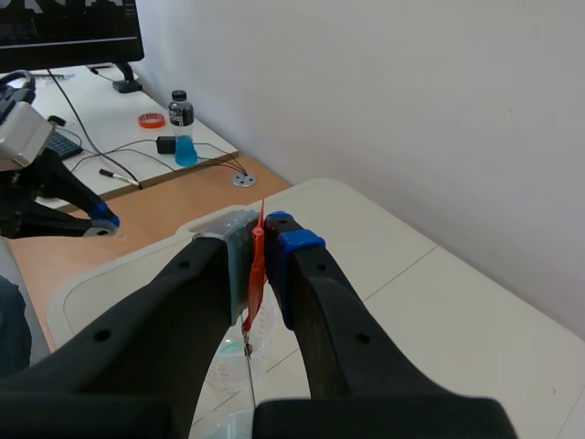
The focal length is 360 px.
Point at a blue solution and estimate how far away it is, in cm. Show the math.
Position in the image: (186, 155)
Edge pixels: (186, 135), (186, 165)
Size in pixels = 165 - 135 = 30 px
Real size: about 9.4 cm
Distance = focal length * real size / size in pixels = 360 * 9.4 / 30 = 112.8 cm
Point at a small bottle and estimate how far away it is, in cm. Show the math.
Position in the image: (181, 114)
Edge pixels: (179, 89), (185, 165)
Size in pixels = sqrt((185 - 179)^2 + (165 - 89)^2) = 76 px
Real size: about 23.4 cm
Distance = focal length * real size / size in pixels = 360 * 23.4 / 76 = 110.8 cm
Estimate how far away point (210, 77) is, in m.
1.238
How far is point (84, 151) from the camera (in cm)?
113.3
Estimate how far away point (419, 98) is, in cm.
69.0
